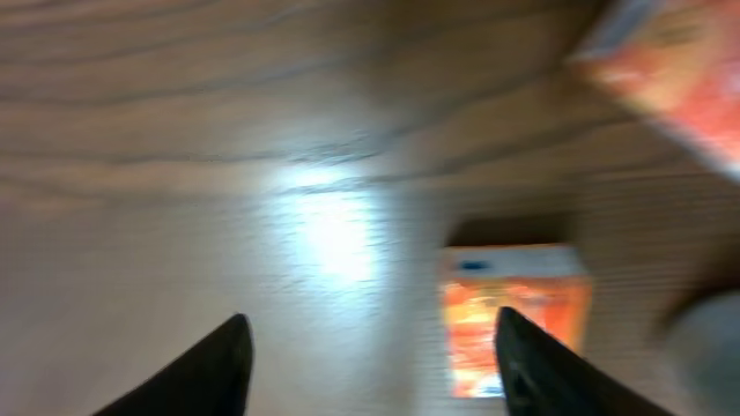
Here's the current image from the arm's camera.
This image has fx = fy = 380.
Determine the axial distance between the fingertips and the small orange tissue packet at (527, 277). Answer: Around 4.8 cm
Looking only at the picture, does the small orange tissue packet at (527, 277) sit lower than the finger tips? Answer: No
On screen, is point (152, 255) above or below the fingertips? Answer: Above
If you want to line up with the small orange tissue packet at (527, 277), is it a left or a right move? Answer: Right
